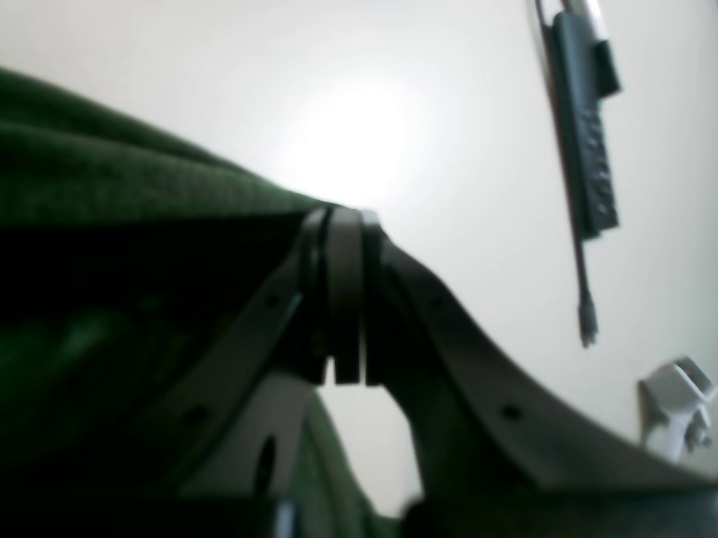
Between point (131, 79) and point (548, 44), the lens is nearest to point (131, 79).
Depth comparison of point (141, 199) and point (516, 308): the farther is point (516, 308).
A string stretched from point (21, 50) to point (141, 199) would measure 0.050 meters.
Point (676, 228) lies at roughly 0.424 meters from the camera.
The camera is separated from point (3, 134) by 0.099 meters.
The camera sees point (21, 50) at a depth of 0.107 meters.
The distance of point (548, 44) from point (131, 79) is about 0.285 meters.
